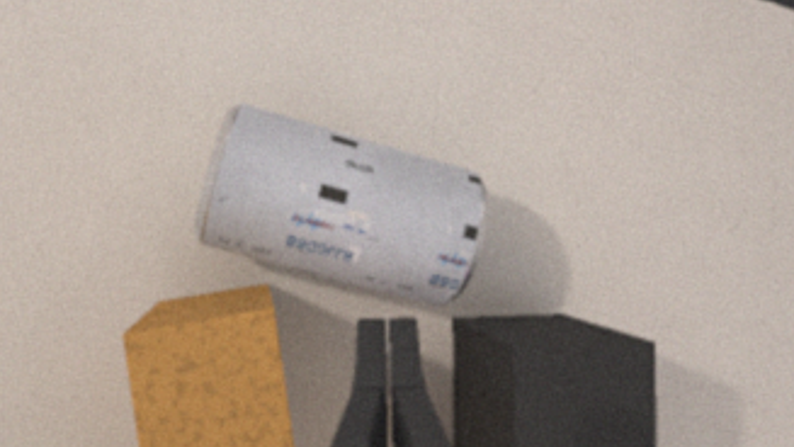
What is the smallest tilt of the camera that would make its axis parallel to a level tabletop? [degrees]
78°
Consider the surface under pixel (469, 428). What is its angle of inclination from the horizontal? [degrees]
90°
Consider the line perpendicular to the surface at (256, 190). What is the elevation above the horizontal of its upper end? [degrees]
82°
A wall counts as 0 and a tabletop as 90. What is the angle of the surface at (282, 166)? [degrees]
75°
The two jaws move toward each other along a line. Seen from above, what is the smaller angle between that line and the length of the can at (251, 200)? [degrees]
17°
